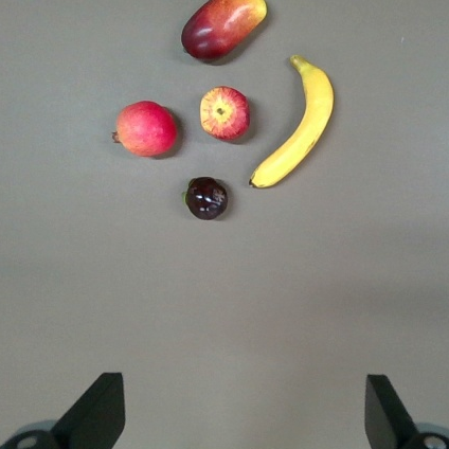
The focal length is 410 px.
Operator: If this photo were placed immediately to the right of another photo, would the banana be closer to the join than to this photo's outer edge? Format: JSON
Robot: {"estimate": "no"}
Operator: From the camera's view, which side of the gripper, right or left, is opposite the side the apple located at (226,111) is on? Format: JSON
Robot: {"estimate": "right"}
